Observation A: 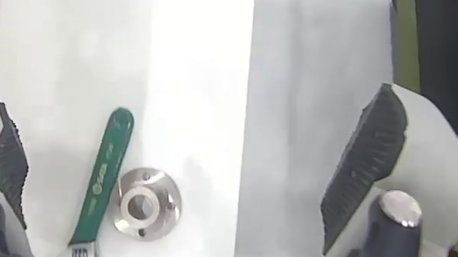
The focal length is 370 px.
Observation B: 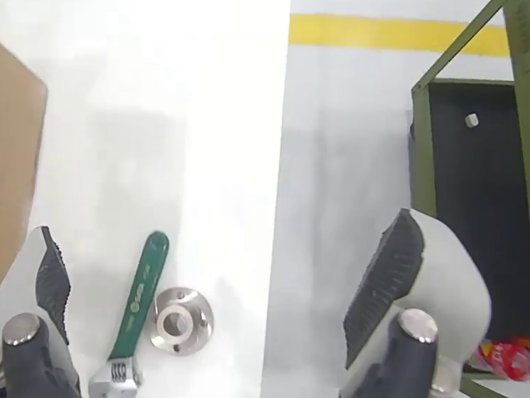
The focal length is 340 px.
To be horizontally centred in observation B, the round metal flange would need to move right.
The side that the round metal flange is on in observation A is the left.
